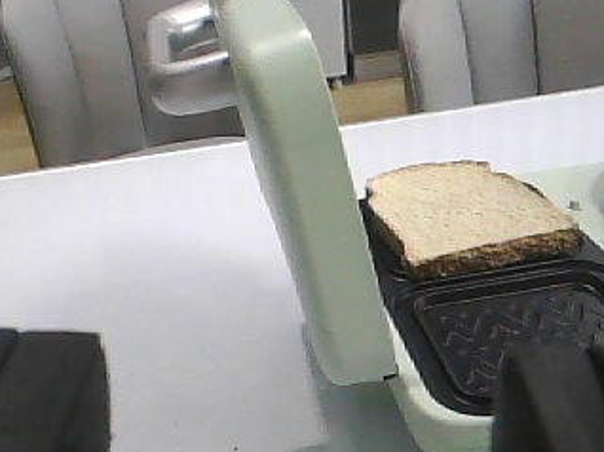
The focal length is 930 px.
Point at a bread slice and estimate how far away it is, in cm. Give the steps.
Pixel: (451, 217)
Endpoints: (379, 229), (547, 201)
Span in the image = √((547 - 379)² + (229 - 201)²) = 170 px
Physical span ≈ 10.8 cm
Distance = focal length · physical span / span in the image = 930 · 10.8 / 170 = 59.1 cm
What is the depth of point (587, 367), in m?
0.108
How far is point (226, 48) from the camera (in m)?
0.372
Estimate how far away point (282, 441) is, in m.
0.510
